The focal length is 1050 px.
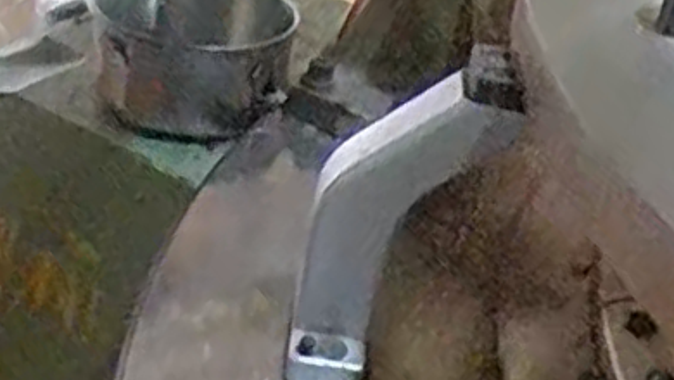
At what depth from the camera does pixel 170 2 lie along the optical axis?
787 millimetres

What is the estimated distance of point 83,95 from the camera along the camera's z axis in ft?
2.57

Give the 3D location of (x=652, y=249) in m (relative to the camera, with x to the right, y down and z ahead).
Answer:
(0.093, 0.018, 0.318)

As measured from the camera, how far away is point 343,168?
47.9 centimetres

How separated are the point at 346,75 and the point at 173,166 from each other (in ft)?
0.46

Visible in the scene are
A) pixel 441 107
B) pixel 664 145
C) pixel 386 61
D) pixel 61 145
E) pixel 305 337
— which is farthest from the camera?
pixel 61 145

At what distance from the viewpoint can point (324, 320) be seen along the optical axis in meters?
0.51

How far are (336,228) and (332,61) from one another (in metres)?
0.28

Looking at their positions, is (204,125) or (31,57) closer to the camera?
(204,125)

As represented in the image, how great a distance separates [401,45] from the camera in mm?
723

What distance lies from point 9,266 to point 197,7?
10.84 inches

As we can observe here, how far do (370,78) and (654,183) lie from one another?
404mm

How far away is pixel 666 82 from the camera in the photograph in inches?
16.17

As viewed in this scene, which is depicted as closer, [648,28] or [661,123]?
[661,123]

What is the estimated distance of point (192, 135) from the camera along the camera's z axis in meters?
0.75

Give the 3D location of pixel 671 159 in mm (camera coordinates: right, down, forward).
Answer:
(110, -10, 355)

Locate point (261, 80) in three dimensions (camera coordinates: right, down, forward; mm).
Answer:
(-54, -78, 745)

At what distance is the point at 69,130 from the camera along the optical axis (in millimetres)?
794

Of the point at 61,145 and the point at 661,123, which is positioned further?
the point at 61,145

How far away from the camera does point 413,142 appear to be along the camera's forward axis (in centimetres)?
46.7

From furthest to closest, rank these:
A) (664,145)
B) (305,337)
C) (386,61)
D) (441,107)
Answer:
(386,61)
(305,337)
(441,107)
(664,145)

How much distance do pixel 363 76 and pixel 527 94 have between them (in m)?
0.30

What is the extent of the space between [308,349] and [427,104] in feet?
0.43
